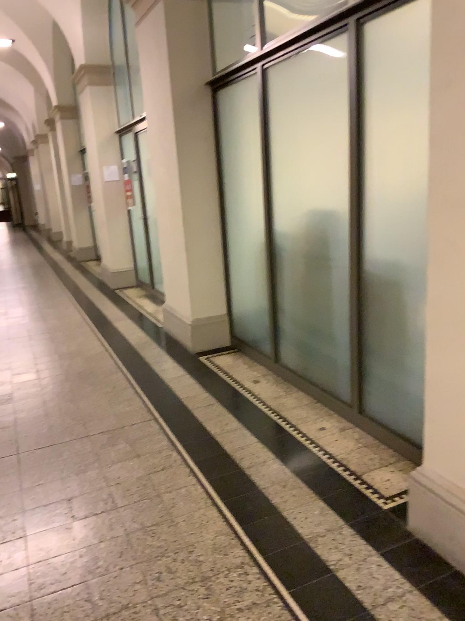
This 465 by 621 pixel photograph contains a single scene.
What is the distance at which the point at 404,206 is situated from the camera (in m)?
2.38

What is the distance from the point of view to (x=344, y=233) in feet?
9.12

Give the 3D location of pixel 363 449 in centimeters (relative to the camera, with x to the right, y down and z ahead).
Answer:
(70, 77, 274)

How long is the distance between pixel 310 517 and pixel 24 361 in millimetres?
3105

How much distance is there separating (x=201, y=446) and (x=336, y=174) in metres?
1.68

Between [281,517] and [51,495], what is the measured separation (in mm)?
1124

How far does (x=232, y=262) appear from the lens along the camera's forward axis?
4316mm

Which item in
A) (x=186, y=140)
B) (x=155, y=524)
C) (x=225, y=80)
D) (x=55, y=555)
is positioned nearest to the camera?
(x=55, y=555)

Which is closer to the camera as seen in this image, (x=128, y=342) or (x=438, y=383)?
(x=438, y=383)

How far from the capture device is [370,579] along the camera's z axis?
186cm

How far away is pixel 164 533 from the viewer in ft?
7.15

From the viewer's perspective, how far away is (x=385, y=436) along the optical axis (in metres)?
2.75

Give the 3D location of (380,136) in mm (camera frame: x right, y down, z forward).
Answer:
(713, -803, 2469)

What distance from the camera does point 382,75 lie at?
2.39 meters

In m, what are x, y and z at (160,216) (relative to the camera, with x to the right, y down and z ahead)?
(-0.62, -0.76, 4.50)

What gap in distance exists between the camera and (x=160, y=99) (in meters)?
4.10

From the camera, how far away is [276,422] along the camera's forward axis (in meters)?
3.11

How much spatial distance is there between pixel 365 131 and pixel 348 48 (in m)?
0.41

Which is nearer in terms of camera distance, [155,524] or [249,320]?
[155,524]

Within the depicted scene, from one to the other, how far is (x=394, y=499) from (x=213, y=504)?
812 millimetres

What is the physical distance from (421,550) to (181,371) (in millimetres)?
2404

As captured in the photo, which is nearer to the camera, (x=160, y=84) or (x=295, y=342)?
(x=295, y=342)

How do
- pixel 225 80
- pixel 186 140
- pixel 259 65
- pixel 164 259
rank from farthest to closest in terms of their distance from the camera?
pixel 164 259
pixel 186 140
pixel 225 80
pixel 259 65
